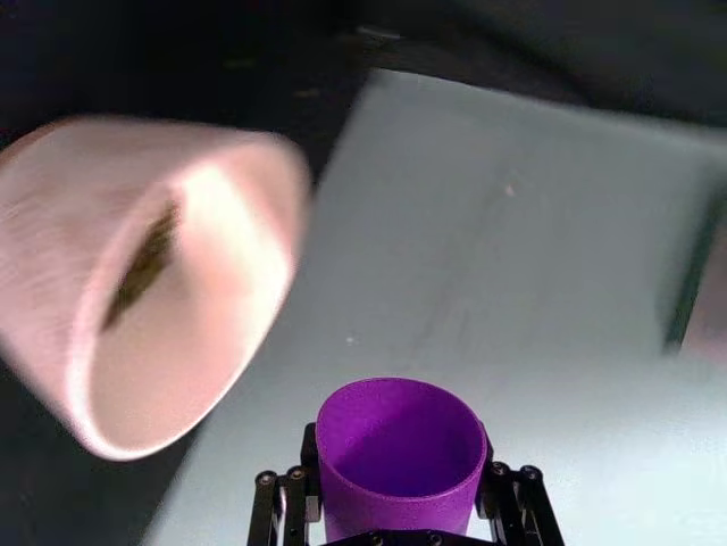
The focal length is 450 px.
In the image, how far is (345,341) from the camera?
28.37 inches

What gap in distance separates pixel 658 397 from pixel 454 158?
1.579ft

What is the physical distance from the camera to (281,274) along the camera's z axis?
0.242 metres

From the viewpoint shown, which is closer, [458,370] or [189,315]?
[189,315]

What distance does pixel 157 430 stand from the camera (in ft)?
0.599

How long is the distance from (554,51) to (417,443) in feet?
2.297

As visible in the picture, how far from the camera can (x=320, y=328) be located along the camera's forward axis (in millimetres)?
730

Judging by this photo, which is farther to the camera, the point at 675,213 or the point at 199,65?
the point at 675,213

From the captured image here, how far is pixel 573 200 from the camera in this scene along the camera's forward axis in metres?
0.723

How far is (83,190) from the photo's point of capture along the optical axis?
0.426 ft

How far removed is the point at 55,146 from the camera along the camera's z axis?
0.487 feet

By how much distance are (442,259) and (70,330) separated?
645 millimetres

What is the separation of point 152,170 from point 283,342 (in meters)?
0.626

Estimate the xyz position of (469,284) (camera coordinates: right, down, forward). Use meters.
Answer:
(0.170, 0.018, 0.714)

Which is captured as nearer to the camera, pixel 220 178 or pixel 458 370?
pixel 220 178

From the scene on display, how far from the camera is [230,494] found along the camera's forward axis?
0.698m

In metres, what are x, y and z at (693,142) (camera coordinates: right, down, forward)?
(0.538, -0.213, 0.722)
